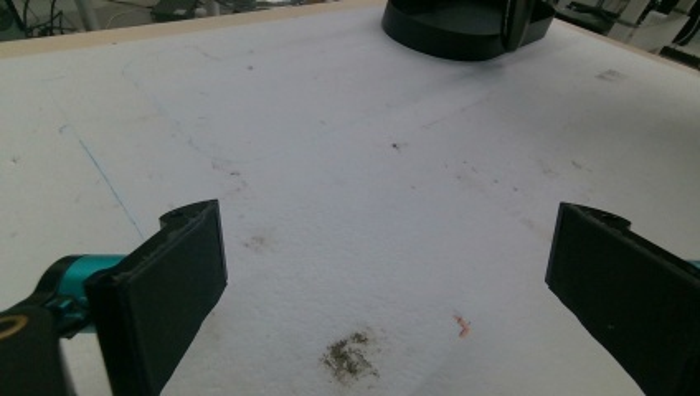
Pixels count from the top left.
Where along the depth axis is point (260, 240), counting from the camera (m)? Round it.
The distance from the camera to point (260, 240) is 0.18 meters.
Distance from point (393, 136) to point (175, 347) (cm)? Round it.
Point (175, 347) and point (393, 136) are 23 centimeters apart.
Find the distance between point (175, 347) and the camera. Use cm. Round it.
Relative to the camera, point (175, 347) sits at a depth of 7 centimeters.
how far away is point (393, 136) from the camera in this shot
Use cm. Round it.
The z-distance from the camera to point (393, 136) is 27 centimeters.
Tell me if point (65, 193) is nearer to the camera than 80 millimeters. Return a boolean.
False
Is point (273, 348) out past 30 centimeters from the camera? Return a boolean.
False
